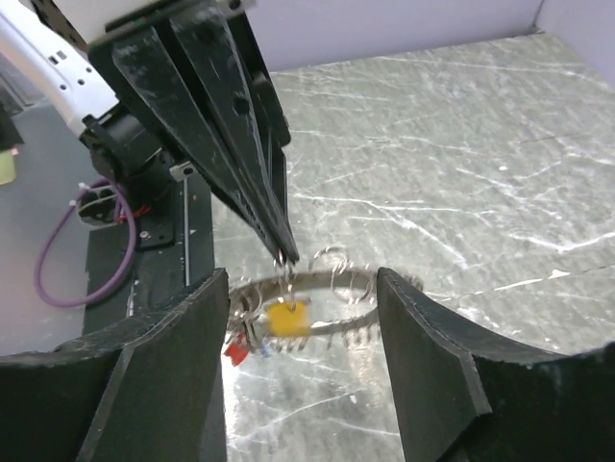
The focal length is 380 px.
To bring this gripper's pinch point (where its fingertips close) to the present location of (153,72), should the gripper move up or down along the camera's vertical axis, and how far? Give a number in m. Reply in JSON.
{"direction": "up", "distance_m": 0.086}

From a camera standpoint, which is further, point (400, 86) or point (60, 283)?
point (400, 86)

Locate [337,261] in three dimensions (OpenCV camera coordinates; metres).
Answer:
(0.029, 0.041, 0.480)

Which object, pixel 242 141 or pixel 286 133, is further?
pixel 286 133

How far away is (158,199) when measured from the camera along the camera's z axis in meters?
0.531

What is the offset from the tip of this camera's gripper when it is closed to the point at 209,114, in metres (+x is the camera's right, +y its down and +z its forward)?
(-0.044, -0.073, 0.028)

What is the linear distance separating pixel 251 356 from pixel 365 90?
0.492 metres

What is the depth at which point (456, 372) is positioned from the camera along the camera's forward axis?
63 mm

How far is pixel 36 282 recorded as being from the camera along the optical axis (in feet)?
1.545

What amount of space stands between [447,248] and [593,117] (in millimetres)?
379

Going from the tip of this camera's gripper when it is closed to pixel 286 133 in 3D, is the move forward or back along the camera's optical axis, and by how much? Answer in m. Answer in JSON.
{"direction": "forward", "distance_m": 0.088}

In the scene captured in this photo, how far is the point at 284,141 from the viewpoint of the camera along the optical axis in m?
0.239

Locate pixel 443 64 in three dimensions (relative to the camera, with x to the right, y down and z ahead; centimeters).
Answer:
(24.4, -31.1, 71.2)

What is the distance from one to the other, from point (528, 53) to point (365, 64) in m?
0.318

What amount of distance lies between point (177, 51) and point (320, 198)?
1.253ft

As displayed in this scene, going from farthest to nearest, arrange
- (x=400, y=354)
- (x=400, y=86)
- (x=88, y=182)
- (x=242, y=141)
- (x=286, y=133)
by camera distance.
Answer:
1. (x=400, y=86)
2. (x=88, y=182)
3. (x=286, y=133)
4. (x=242, y=141)
5. (x=400, y=354)

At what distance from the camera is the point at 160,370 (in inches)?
3.26

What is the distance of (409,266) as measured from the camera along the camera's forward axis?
47.4 cm

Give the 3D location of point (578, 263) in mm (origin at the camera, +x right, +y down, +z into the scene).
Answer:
(331, 43, 468)

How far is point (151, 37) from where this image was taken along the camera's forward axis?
0.155m

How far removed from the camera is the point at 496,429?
0.183 feet

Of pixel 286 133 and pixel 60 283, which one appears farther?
pixel 60 283

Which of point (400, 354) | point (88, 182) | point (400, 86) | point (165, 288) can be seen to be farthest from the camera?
point (400, 86)

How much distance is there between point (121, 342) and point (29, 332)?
0.476m

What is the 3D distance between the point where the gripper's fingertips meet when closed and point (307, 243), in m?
0.349

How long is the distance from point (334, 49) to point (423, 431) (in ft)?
2.526

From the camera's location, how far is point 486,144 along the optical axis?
1.933 ft
